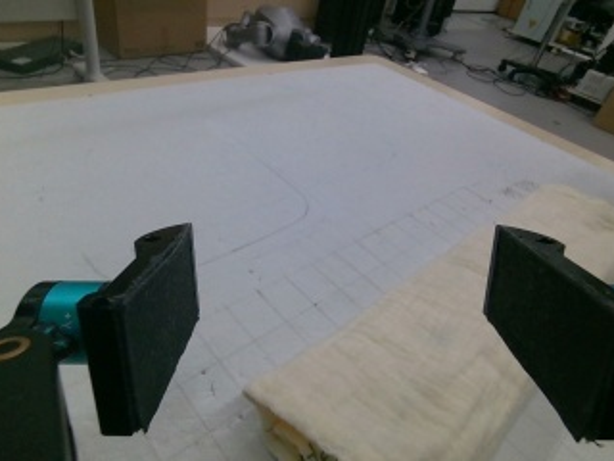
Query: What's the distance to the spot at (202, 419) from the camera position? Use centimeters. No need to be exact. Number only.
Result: 16
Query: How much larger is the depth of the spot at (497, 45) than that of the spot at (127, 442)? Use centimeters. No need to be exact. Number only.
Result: 392
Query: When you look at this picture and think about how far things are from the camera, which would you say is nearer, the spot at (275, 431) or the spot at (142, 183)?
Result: spot at (275, 431)
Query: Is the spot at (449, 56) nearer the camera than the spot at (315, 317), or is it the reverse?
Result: spot at (315, 317)
